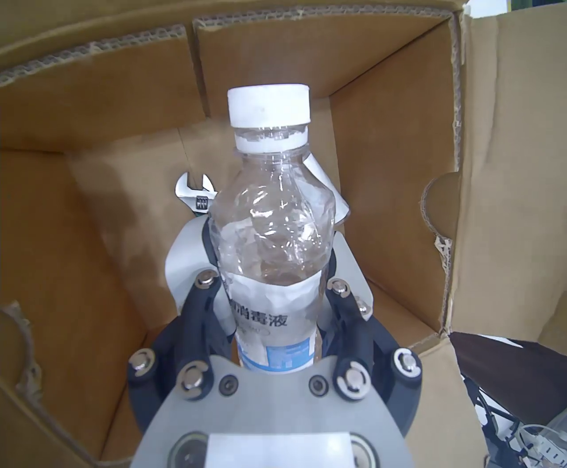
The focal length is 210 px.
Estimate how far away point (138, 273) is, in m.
0.248
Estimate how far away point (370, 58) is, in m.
0.153
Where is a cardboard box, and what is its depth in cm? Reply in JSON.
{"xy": [436, 127], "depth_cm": 13.9}
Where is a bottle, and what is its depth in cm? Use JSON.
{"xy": [272, 221], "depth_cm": 9.0}
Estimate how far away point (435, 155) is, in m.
0.146
